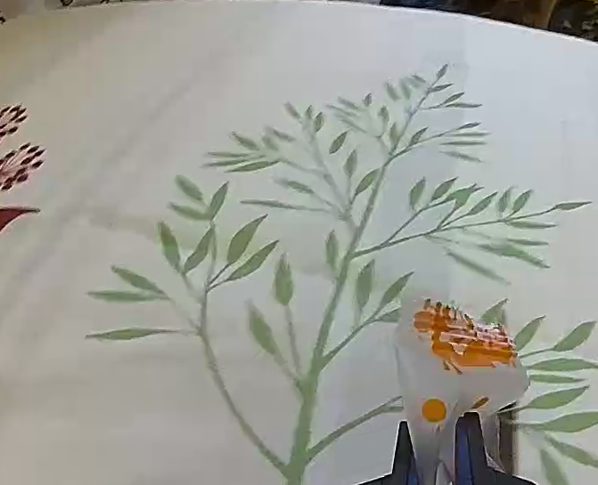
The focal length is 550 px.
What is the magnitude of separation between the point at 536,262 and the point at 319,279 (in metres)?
0.09

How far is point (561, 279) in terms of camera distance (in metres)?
0.19

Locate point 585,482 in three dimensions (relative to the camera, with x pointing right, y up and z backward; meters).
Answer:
(0.081, -0.070, -0.131)

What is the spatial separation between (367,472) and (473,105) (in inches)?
8.83

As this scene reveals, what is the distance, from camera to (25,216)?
0.23m

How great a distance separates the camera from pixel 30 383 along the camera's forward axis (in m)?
0.17

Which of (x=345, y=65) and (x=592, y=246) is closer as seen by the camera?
(x=592, y=246)

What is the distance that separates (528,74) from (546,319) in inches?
8.50

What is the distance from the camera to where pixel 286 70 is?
324 millimetres

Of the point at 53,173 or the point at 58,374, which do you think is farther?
the point at 53,173

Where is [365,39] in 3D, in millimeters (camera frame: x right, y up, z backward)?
(41, 143, -364)

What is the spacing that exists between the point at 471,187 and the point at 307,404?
0.13 metres

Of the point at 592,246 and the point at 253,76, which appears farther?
the point at 253,76

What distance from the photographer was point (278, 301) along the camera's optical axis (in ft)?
0.61

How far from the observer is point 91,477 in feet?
0.46

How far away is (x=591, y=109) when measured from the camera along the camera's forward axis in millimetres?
297

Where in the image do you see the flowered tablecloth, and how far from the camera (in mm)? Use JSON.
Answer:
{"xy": [74, 373], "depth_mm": 168}

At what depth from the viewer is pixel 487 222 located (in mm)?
217
